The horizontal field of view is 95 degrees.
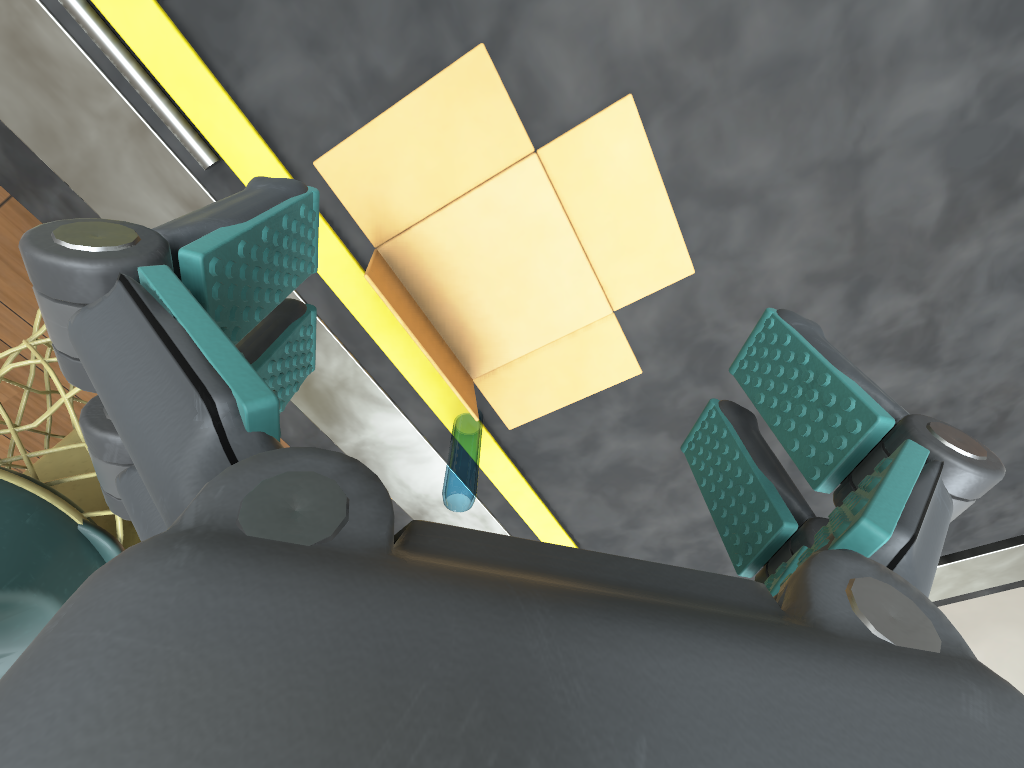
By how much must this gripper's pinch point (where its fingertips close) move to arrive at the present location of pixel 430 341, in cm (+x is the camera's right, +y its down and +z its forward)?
(-6.3, -1.8, 20.9)

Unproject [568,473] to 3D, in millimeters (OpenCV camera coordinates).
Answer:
(56, 89, 470)

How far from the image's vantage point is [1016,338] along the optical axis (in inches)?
15.00

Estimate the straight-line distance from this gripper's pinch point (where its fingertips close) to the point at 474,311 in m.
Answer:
0.242

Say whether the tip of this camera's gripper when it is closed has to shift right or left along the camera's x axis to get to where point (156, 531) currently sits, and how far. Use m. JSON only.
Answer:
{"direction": "left", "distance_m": 0.058}

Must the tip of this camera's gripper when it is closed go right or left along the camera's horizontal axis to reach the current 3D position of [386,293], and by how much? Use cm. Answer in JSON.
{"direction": "left", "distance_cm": 8.4}

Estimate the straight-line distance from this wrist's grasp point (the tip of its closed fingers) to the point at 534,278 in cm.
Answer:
23.0

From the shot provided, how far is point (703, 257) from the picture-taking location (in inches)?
13.54

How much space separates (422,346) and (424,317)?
0.053 m

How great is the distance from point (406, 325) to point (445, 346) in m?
0.070

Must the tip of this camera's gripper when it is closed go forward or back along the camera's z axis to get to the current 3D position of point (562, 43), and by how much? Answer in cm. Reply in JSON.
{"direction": "forward", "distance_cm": 14.4}

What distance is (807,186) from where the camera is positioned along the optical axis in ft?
1.037

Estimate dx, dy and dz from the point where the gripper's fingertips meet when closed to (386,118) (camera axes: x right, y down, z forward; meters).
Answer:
(-0.082, -0.151, 0.163)

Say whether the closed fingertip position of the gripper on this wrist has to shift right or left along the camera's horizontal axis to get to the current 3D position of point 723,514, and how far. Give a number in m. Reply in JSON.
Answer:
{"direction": "right", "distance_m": 0.049}

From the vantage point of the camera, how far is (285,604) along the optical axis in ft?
0.100

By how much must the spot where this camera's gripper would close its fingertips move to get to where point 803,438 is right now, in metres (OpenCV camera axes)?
(0.058, 0.024, -0.028)

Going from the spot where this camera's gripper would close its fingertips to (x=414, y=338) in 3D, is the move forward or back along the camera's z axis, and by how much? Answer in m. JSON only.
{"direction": "forward", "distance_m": 0.180}

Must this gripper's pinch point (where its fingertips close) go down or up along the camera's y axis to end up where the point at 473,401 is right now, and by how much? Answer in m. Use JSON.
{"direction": "down", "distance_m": 0.026}

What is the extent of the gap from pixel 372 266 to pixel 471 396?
0.392 feet

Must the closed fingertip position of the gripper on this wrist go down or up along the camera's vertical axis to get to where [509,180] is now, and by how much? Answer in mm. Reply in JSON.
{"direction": "up", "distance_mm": 121}
